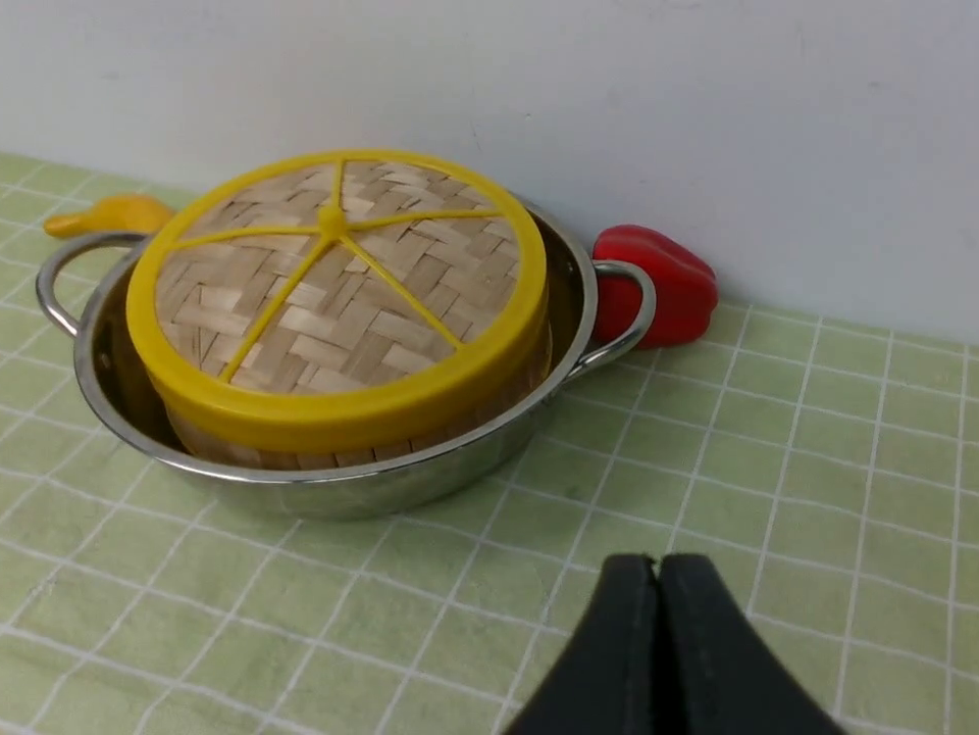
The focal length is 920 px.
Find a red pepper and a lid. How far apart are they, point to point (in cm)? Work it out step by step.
Red pepper: pixel (631, 243), depth ≈ 56.8 cm
Lid: pixel (337, 299), depth ≈ 47.3 cm
Offset in the image plane ≈ 15.7 cm
Depth offset = 56.8 - 47.3 = 9.5 cm
Straight-line distance = √(offset in the image plane² + depth offset²) = √(15.7² + 9.5²) = 18.4 cm
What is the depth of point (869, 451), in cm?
54.2
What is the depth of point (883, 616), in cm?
46.0
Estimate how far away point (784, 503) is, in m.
0.51
